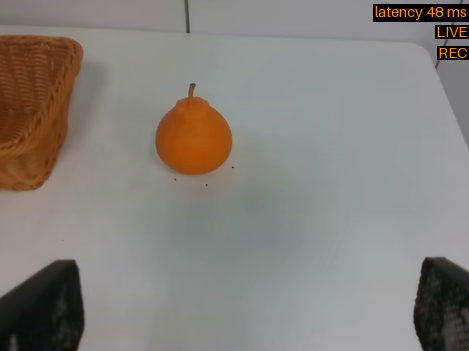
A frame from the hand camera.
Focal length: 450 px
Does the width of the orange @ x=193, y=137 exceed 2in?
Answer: Yes
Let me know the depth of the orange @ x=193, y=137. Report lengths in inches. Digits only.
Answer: 18.3
